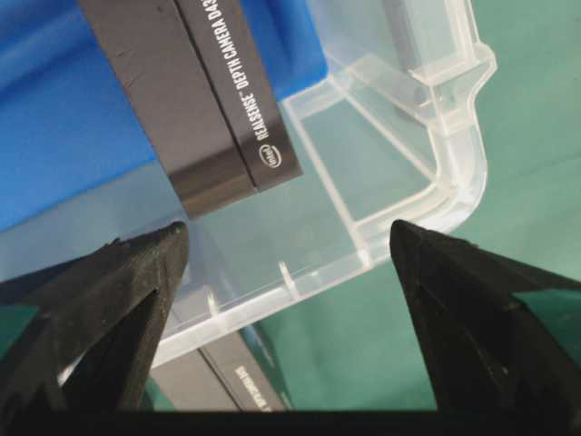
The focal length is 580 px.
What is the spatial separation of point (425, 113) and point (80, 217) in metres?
0.224

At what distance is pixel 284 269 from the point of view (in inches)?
8.41

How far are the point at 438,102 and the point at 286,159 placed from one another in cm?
6.5

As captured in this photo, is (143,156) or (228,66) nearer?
(228,66)

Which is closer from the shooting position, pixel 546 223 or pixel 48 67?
pixel 48 67

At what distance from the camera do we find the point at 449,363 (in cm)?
12.8

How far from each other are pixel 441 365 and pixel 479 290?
3.1cm

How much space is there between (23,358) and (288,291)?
12.7 cm

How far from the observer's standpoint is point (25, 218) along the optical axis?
0.330 metres

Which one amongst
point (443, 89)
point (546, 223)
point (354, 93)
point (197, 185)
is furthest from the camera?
point (546, 223)

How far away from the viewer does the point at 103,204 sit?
0.344 metres

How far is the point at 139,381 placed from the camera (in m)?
0.133

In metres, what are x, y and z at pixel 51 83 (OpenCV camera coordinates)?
(-0.121, -0.068, 0.302)

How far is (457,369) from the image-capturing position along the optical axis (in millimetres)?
127

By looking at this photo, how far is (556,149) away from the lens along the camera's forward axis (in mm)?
412

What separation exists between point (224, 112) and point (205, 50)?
0.024 m

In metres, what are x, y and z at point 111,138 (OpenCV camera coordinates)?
(-0.093, -0.041, 0.314)

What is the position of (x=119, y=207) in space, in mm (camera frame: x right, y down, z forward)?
(-98, -4, 348)

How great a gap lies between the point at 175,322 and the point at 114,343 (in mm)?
81

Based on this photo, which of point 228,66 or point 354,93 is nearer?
point 228,66

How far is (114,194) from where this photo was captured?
342 millimetres

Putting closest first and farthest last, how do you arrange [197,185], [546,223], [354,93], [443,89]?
[443,89], [197,185], [354,93], [546,223]

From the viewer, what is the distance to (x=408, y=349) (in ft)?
1.564
